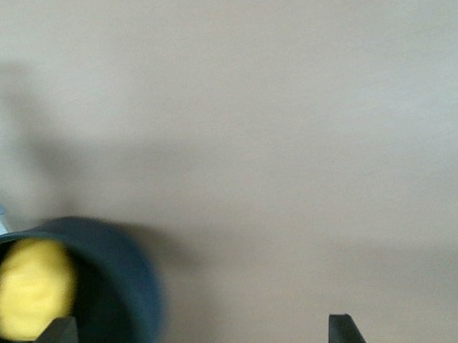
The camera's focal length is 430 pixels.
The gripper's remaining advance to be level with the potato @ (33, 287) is 15 centimeters.
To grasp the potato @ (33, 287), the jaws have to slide left.
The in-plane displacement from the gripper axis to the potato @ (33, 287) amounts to 14 centimeters to the left and 5 centimeters down.
